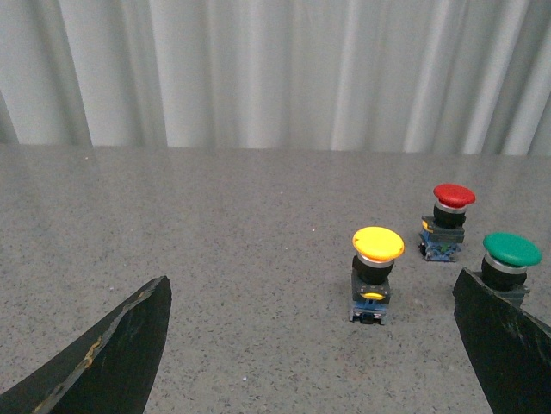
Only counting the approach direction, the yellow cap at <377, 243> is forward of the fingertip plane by 13.8cm.
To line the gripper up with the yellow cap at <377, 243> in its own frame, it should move 7.0cm right and 8.3cm down.
